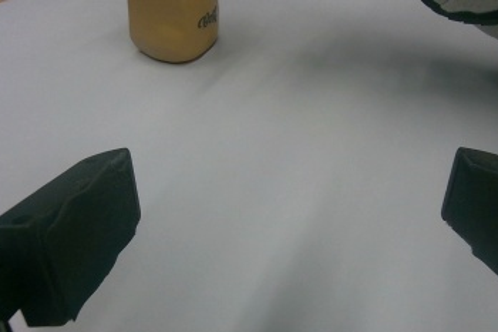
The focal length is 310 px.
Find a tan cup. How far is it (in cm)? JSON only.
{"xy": [174, 24], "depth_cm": 25.0}
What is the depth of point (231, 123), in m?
0.236
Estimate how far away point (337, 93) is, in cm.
27.7
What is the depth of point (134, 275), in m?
0.155
